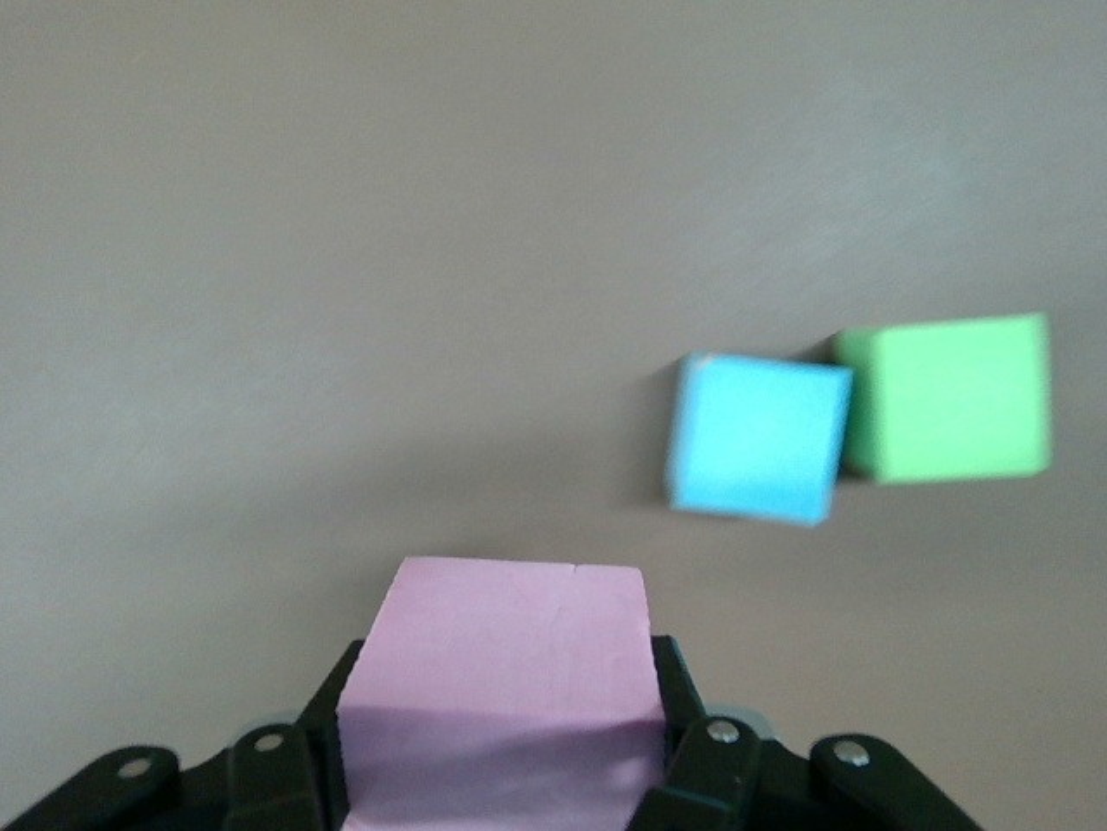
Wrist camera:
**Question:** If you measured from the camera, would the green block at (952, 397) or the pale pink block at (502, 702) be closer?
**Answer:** the pale pink block

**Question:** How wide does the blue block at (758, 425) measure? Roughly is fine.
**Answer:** approximately 7 centimetres

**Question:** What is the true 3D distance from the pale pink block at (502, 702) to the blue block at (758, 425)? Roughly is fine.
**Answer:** approximately 17 centimetres

